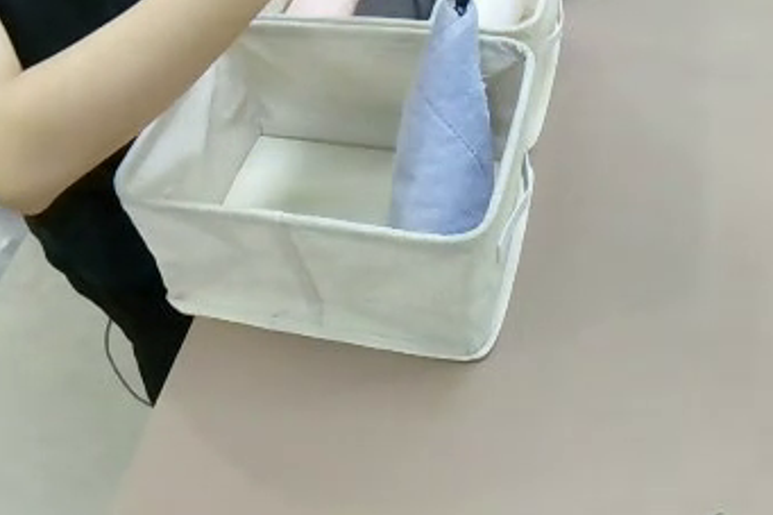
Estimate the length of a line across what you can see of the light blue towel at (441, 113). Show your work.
True size ≈ 6.3 cm
Edge pixels: (404, 110), (488, 118)
Size in pixels = √((488 - 404)² + (118 - 110)²) = 84 px
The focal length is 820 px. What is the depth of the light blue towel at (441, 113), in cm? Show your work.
Distance from the camera = focal length · true size / size in pixels = 820 · 6.3 / 84 = 61.5 cm
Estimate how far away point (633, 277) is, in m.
0.655
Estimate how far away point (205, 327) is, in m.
0.664
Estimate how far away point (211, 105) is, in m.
0.686
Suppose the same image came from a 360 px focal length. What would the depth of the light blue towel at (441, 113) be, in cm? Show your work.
Distance from the camera = focal length · true size / size in pixels = 360 · 6.3 / 84 = 27.0 cm
